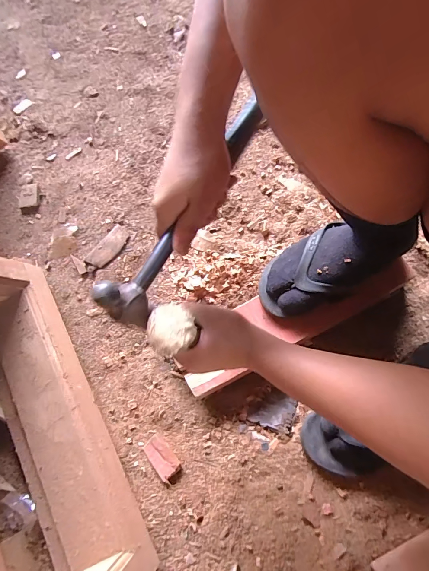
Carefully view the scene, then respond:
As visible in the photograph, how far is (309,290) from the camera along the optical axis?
1.577 feet

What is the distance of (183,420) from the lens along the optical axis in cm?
50.9

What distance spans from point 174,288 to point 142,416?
21.8cm

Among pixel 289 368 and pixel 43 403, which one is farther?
pixel 43 403

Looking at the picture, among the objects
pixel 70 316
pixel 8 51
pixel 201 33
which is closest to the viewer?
pixel 201 33

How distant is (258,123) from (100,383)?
17.85 inches

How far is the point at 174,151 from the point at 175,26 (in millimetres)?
661

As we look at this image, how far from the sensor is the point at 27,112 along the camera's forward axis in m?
0.682

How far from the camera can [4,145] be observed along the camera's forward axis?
2.120ft

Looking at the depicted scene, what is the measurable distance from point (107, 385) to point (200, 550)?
27.8cm

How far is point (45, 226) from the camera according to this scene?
0.611 metres

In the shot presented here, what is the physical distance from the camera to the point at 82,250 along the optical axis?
0.595 metres

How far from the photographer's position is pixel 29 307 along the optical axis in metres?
0.501

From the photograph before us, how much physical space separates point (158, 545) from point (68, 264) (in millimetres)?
471

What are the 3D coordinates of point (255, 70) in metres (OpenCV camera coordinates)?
(0.025, -0.128, 0.190)

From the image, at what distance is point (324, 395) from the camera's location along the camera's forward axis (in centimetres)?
29.4

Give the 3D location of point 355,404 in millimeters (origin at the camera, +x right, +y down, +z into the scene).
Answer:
(121, 103, 274)

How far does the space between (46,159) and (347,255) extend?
23.94 inches

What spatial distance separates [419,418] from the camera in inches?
9.50

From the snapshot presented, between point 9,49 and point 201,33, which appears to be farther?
point 9,49

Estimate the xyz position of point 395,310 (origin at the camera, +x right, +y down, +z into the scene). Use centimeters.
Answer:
(31.1, 4.4, 55.0)

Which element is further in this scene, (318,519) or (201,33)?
(318,519)

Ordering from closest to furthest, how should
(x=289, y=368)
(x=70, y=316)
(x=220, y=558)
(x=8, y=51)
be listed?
1. (x=289, y=368)
2. (x=220, y=558)
3. (x=70, y=316)
4. (x=8, y=51)
